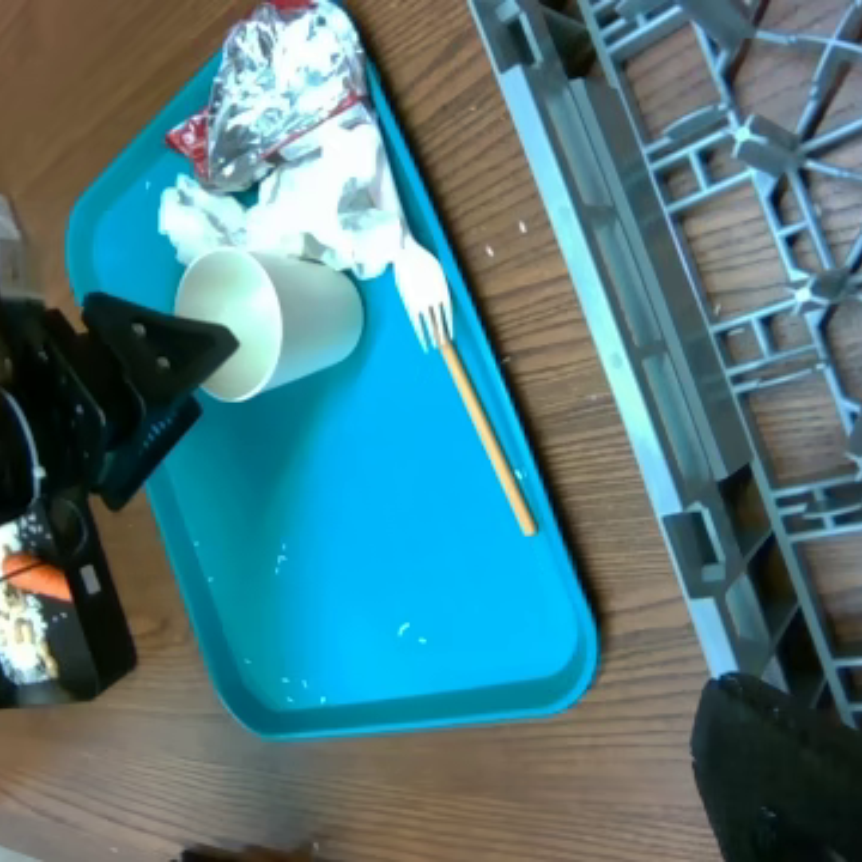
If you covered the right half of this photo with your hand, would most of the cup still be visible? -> yes
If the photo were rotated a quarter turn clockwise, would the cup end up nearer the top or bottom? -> top
